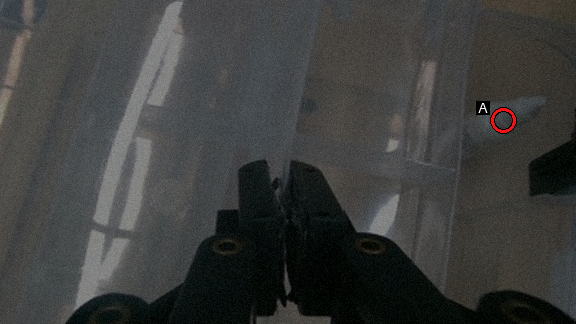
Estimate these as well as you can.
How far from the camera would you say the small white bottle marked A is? 235 mm from the camera.
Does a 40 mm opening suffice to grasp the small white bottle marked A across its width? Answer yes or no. yes
